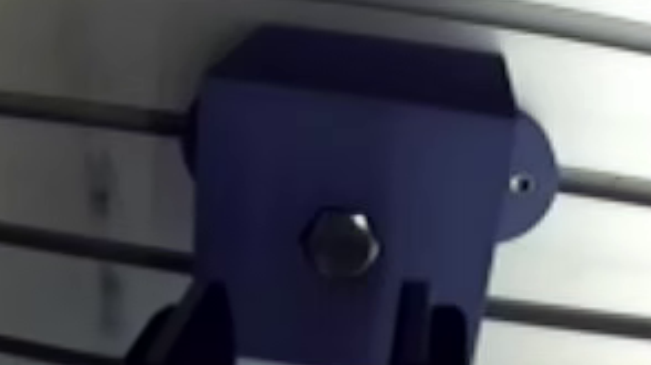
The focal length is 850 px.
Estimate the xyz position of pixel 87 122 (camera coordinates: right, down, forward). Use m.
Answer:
(-0.083, -0.021, 0.286)

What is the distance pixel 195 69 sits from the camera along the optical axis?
27.0 centimetres

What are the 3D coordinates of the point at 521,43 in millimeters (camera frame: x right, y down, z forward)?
(59, -43, 251)

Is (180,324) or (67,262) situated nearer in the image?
(180,324)

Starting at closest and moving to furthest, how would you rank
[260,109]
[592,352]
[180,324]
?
[180,324] < [260,109] < [592,352]

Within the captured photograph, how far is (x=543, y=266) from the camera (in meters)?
0.275

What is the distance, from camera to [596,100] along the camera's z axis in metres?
0.253

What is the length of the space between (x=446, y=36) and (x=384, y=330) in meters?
0.094

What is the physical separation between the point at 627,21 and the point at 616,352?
0.118 meters

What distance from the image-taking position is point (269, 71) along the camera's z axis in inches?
8.10

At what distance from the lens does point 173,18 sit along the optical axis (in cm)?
26.5

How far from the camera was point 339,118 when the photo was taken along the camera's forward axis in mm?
195

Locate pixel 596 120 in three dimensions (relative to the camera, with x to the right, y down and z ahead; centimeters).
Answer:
(8.4, -2.0, 25.5)

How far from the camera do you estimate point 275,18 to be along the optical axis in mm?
260

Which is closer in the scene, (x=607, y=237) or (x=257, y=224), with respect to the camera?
(x=257, y=224)

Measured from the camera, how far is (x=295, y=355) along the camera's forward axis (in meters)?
0.219

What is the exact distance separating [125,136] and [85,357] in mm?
97

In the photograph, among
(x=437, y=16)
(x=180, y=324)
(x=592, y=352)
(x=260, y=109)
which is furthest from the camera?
(x=592, y=352)

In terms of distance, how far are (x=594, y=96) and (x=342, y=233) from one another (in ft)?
0.332

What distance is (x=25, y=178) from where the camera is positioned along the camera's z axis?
0.293m

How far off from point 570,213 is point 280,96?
0.391ft

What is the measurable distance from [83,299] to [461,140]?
0.177 m
